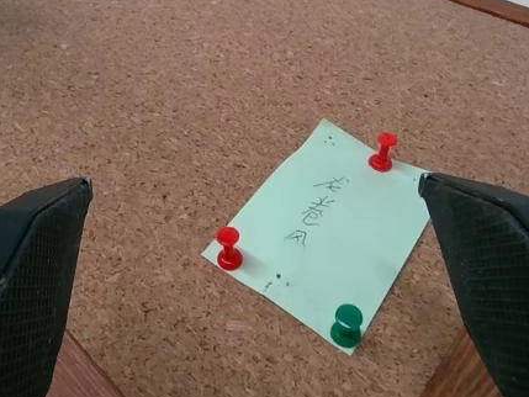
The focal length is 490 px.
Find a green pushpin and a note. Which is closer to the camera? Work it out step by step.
Green pushpin: at (347, 332), depth ≈ 12.1 cm
Note: at (331, 228), depth ≈ 15.2 cm
Compare the depths: 12.1 < 15.2
Closer to the camera: green pushpin
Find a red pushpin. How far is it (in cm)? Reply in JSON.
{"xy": [229, 258], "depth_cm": 14.3}
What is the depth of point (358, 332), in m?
0.126
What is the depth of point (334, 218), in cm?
15.5
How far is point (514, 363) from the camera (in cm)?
7.2
